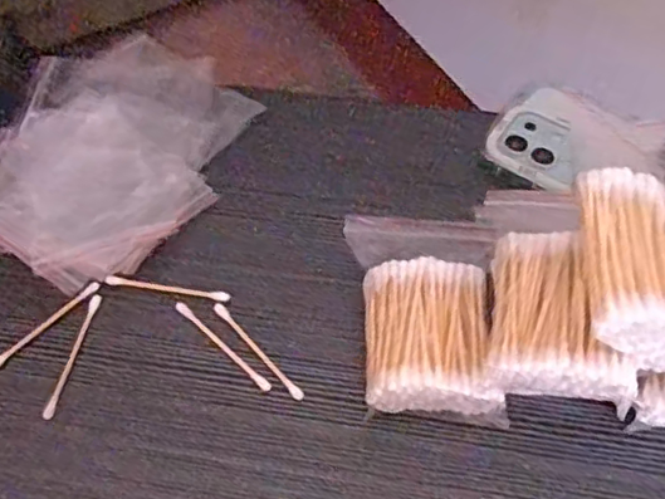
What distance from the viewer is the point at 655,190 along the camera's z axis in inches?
12.01

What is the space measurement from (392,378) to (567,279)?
0.090 meters

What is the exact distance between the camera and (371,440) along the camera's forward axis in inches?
13.67

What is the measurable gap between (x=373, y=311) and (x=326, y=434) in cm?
6.5

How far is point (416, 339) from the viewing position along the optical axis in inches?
13.49

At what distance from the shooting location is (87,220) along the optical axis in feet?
1.321

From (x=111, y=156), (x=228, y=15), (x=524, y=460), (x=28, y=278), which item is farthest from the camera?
(x=228, y=15)

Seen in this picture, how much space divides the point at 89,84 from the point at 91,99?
0.014 m

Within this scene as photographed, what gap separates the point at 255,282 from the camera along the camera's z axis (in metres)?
0.401

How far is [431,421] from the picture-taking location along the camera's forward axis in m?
0.350

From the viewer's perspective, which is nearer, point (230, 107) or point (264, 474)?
point (264, 474)

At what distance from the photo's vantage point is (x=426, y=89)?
1.077 metres

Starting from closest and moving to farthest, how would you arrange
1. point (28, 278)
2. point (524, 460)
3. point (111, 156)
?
point (524, 460) → point (28, 278) → point (111, 156)

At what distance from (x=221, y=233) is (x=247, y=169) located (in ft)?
0.157

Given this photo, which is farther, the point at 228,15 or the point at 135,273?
the point at 228,15

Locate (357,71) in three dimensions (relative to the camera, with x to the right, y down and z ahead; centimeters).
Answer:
(3.9, -27.7, 112.3)

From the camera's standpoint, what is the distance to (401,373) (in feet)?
1.086

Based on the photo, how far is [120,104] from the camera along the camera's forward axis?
45.6 centimetres

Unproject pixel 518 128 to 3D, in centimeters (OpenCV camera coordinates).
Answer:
(11.1, -7.2, 43.6)

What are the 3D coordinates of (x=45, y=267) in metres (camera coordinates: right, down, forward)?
(-0.155, 0.010, 0.385)

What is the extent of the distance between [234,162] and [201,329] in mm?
112

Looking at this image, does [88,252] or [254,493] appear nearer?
[254,493]

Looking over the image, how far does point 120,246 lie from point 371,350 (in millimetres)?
154
